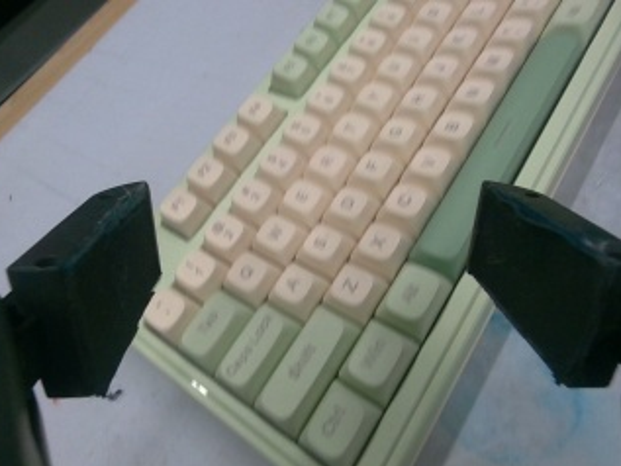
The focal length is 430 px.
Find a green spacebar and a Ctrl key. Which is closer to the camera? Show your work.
Green spacebar: at (504, 145), depth ≈ 15.4 cm
Ctrl key: at (339, 427), depth ≈ 12.5 cm
Compare the depths: 12.5 < 15.4
Answer: Ctrl key
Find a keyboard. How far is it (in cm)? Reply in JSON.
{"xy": [316, 318], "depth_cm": 14.4}
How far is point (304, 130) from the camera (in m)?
0.18
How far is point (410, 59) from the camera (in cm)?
18.9
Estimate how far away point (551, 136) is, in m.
0.16
